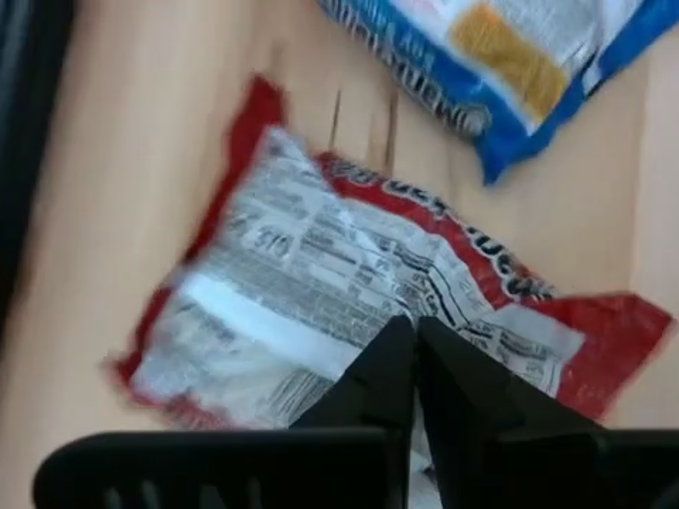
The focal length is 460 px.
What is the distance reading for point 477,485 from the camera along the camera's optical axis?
6.2cm

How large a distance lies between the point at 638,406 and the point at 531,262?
0.056 metres

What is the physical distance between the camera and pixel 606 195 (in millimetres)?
150

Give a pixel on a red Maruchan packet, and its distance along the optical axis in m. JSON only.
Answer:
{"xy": [327, 269], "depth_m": 0.146}

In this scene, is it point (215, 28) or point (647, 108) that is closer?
point (647, 108)

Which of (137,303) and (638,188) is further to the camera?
(137,303)

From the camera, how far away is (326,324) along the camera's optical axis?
5.61 inches

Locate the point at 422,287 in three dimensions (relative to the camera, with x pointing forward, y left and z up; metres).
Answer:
(0.135, -0.025, -0.010)

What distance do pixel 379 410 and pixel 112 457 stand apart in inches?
1.38

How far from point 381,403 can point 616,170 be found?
134mm

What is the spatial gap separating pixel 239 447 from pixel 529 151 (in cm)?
14.2

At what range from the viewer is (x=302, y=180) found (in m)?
0.157

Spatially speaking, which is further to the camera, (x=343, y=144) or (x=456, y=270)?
(x=343, y=144)

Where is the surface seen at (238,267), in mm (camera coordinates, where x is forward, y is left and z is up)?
(156, 34, -5)

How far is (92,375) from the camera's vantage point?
0.661ft

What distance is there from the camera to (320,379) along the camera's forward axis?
0.139 metres

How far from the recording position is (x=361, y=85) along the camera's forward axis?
18.9 centimetres

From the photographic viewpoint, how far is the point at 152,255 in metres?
0.206
